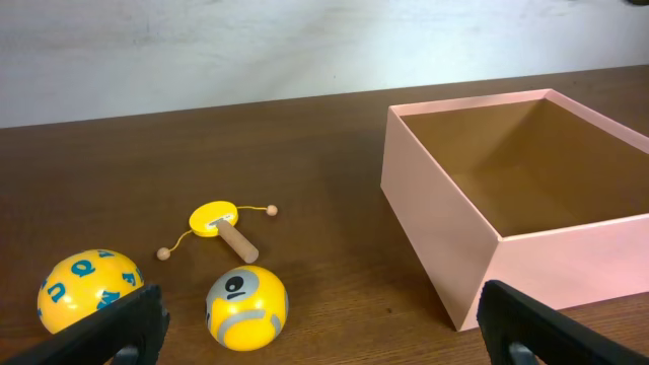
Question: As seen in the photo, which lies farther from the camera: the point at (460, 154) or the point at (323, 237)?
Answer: Looks like the point at (460, 154).

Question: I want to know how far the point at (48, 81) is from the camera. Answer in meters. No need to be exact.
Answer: Roughly 0.51m from the viewpoint.

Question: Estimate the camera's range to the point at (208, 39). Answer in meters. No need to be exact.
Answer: I'd estimate 0.53m.

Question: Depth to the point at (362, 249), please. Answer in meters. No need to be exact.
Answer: Depth: 0.32m.

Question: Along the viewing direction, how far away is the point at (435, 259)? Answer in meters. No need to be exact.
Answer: It's 0.27m away.

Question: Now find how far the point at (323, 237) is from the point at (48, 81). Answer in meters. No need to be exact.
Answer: About 0.52m, straight-line.

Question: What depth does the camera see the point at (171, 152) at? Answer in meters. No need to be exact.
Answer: The depth is 0.47m.

